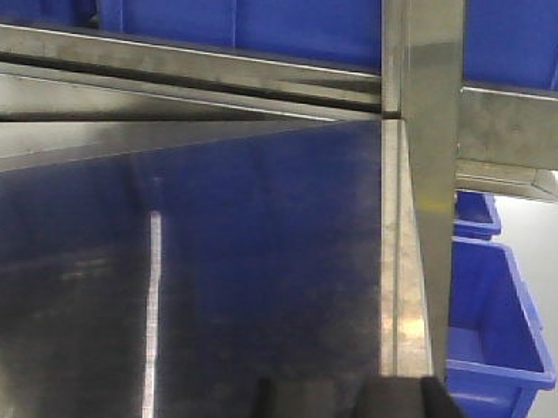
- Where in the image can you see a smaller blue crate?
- (488,331)
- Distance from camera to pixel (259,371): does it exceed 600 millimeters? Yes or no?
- No
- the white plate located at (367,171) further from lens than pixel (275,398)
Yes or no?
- White plate not found
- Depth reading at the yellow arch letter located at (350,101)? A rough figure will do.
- Not in the image
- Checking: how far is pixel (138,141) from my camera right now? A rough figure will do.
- Approximately 537 millimeters
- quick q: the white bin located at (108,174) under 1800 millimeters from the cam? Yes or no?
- Not in the image
